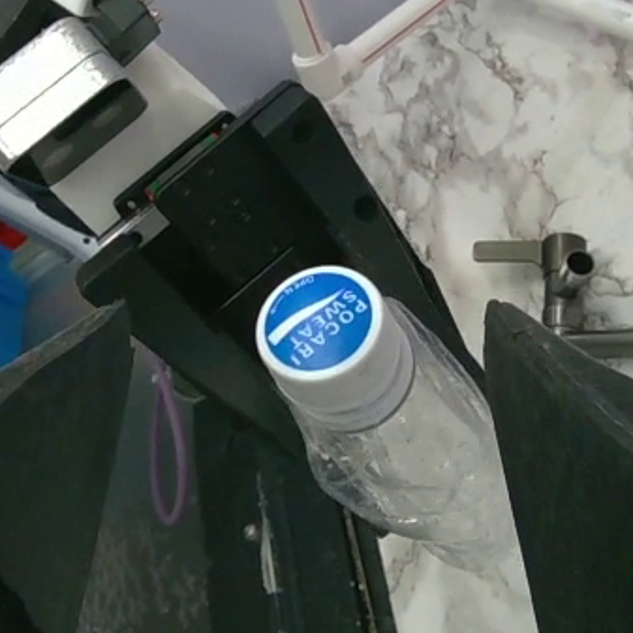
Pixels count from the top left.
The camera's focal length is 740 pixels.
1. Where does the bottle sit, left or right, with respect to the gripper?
right
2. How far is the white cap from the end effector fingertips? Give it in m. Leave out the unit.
0.011
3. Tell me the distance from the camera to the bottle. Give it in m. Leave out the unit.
0.170
